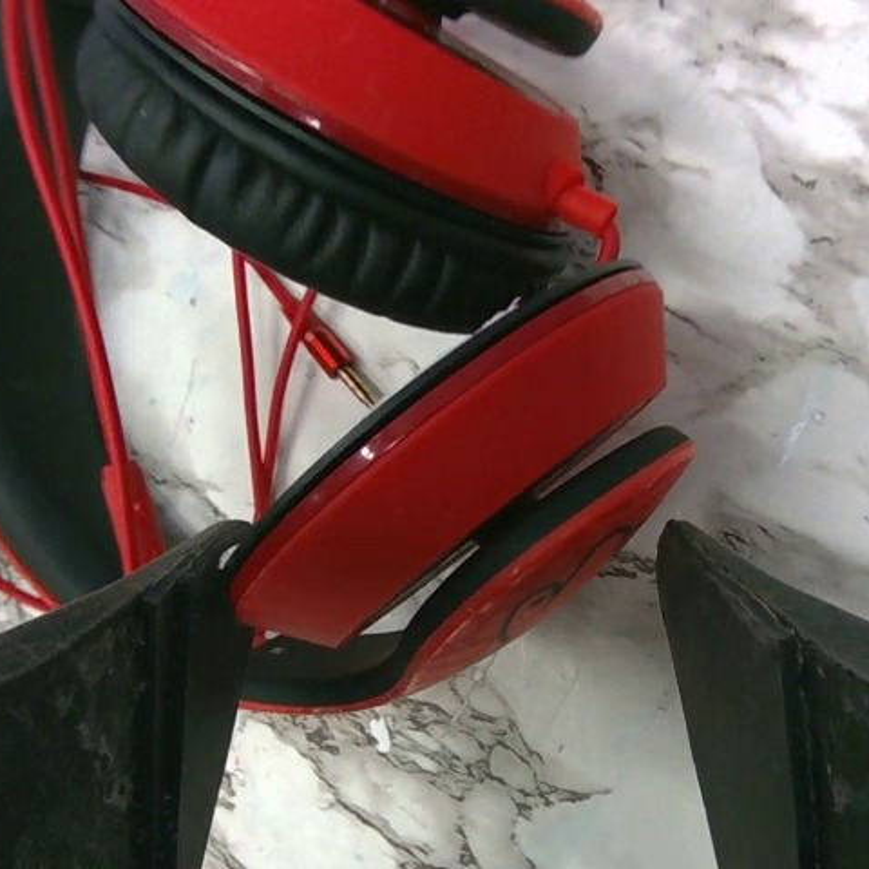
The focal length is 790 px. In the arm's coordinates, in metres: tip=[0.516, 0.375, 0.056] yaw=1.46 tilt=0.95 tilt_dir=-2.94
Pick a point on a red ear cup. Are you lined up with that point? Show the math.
Red ear cup: at (545, 381)
Going straight down, the gripper lands at: (456, 538)
Offset right in the image: about 0.032 m
Offset up in the image: about 0.026 m
Image right, in the arm's axes = (cos(yaw), sin(yaw)) = (cos(1.46), sin(1.46)) = (0.111, 0.994)
Image up, in the arm's axes = (-sin(yaw), cos(yaw)) = (-0.994, 0.111)
Move = offset right * image right + offset up * image up = 0.032 * (0.111, 0.994) + 0.026 * (-0.994, 0.111) = (-0.022, 0.035) m
Goal = tip + move = (0.516, 0.375) + (-0.022, 0.035) = (0.494, 0.410) m
Distance to move = sqrt((-0.022)^2 + 0.035^2) = 0.041 m
Lined up (within 0.02 m)? 0.041 >= 0.02, so no
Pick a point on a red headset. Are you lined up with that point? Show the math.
Red headset: at (337, 140)
Going straight down, the gripper lands at: (456, 538)
Offset right in the image: about 0.008 m, ignoring height (the point only appears left of the landing spot because of the viewpoint)
Offset up in the image: about 0.058 m
Image right, in the arm's axes = (cos(yaw), sin(yaw)) = (cos(1.46), sin(1.46)) = (0.111, 0.994)
Image up, in the arm's axes = (-sin(yaw), cos(yaw)) = (-0.994, 0.111)
Move = offset right * image right + offset up * image up = 0.008 * (0.111, 0.994) + 0.058 * (-0.994, 0.111) = (-0.057, 0.014) m
Goal = tip + move = (0.516, 0.375) + (-0.057, 0.014) = (0.459, 0.389) m
Distance to move = sqrt((-0.057)^2 + 0.014^2) = 0.059 m
Lined up (within 0.02 m)? 0.059 >= 0.02, so no
